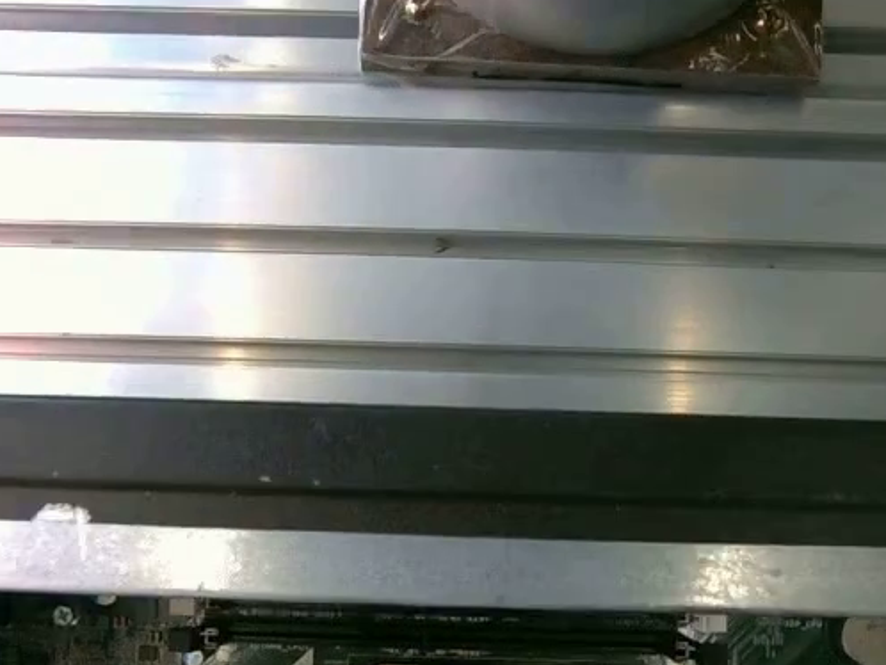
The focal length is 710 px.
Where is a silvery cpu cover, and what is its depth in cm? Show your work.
Location: (724, 40)
Opposite edges: (362, 40), (821, 40)
Size in pixels = 821 - 362 = 459 px
Actual size ≈ 15.6 cm
Depth = focal length × actual size / size in pixels = 710 × 15.6 / 459 = 24.1 cm
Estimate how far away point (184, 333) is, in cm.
24.2
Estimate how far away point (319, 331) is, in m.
0.244
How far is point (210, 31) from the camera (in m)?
0.251
